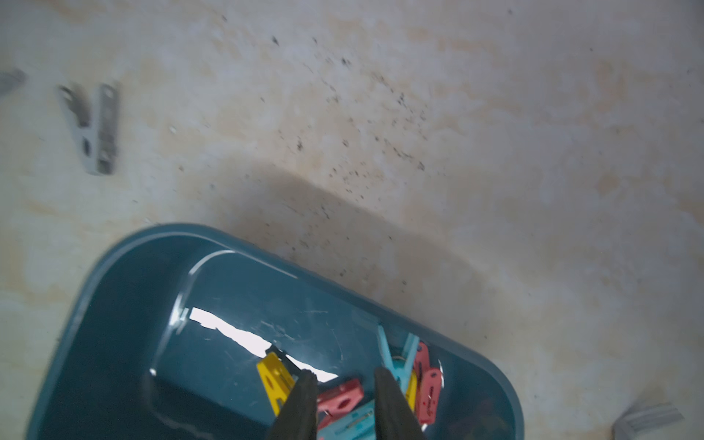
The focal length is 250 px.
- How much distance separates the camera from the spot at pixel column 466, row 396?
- 17.9 cm
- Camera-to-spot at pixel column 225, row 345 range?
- 18.3 cm
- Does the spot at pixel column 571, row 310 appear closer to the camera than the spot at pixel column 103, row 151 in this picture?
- no
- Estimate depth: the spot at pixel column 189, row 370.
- 18.3 cm
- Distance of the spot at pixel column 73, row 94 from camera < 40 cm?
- yes
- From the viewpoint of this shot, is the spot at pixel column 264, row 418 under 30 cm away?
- yes
